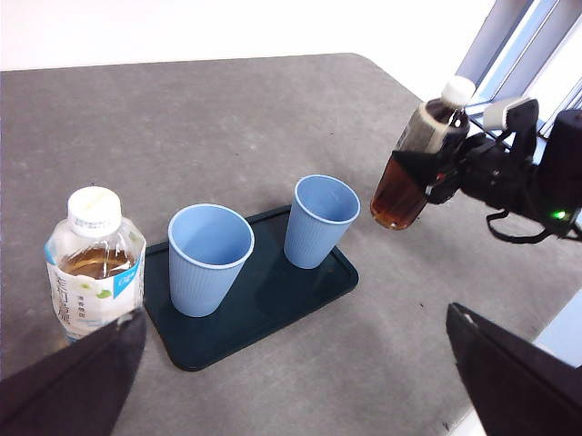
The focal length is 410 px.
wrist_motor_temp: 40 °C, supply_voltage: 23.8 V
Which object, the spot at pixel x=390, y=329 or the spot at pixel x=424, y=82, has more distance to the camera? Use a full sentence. Of the spot at pixel x=390, y=329 and the spot at pixel x=424, y=82, the one with the larger depth is the spot at pixel x=424, y=82.
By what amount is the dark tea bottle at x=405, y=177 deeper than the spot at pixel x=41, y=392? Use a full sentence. From the viewpoint, the dark tea bottle at x=405, y=177 is farther than the spot at pixel x=41, y=392 by approximately 43.3 cm.
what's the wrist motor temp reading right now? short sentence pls The wrist motor temperature is 40 °C.
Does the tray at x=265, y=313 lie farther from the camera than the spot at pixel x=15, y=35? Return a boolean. false
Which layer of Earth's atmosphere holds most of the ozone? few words The stratosphere
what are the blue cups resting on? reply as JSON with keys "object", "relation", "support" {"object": "blue cups", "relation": "on", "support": "black tray"}
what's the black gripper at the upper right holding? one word Bottle
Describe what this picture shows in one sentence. Two blue cups stand on a black tray on a grey-brown table, with a white-capped bottle of brown liquid to the left and a robot gripper holding another one at the upper right.
